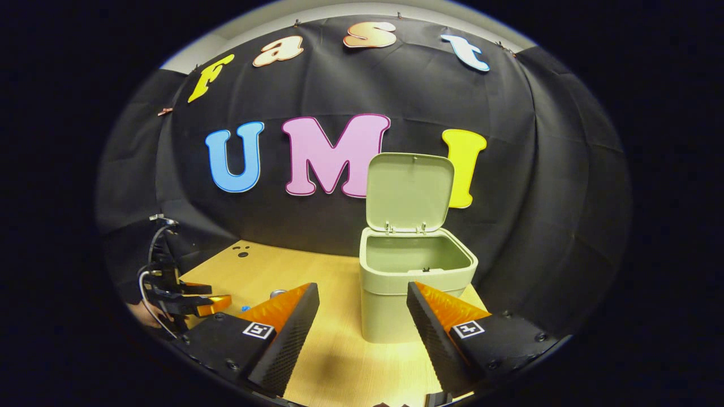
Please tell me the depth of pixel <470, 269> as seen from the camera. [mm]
236

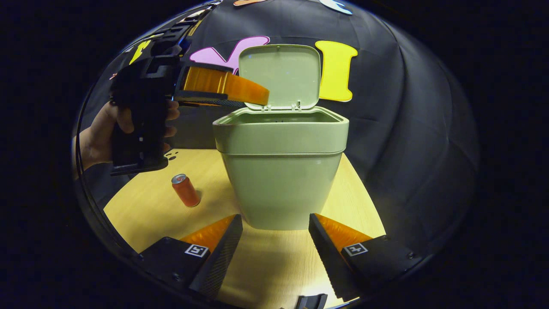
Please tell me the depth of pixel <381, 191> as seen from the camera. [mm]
538

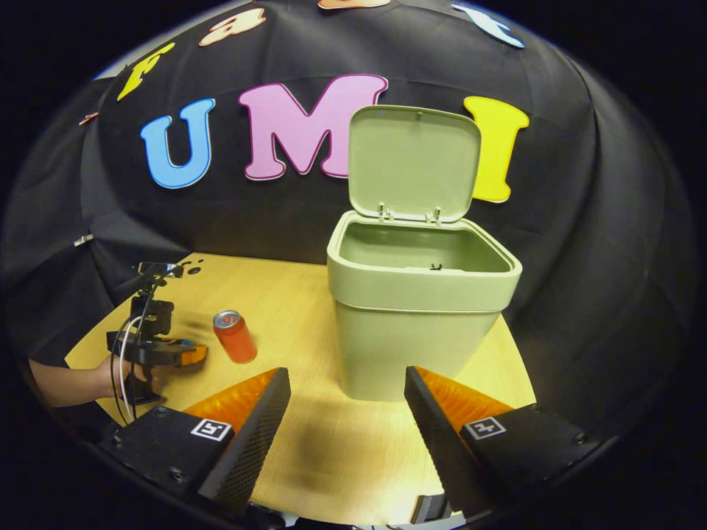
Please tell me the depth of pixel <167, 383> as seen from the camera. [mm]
306

